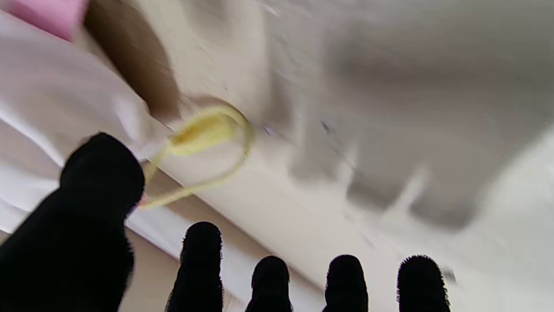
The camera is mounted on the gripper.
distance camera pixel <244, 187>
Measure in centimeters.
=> ~30.6 cm
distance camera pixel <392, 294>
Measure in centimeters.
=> ~26.5 cm
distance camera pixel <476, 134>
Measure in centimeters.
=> ~9.6 cm
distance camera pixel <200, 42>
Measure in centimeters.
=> ~15.9 cm
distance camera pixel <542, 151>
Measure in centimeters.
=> ~8.6 cm
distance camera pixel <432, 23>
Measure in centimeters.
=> ~8.1 cm
